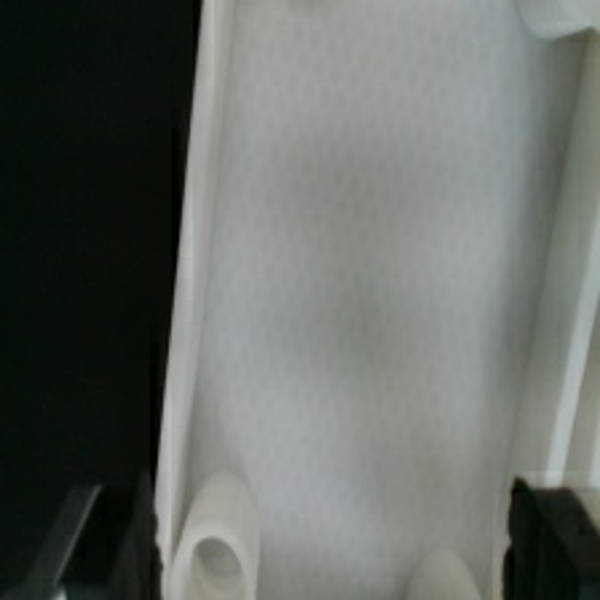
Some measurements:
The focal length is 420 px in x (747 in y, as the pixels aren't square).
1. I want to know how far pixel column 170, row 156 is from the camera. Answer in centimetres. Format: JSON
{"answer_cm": 17.6}
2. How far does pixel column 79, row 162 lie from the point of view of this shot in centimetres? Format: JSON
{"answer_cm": 17.7}
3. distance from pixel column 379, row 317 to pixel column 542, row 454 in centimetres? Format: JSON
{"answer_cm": 7.1}
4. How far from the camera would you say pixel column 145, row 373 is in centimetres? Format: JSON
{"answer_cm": 18.6}
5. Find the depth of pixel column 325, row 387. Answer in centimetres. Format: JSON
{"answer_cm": 18.6}
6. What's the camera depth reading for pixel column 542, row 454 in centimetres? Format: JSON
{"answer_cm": 17.1}
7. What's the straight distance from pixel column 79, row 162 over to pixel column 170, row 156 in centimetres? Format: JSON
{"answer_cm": 3.8}
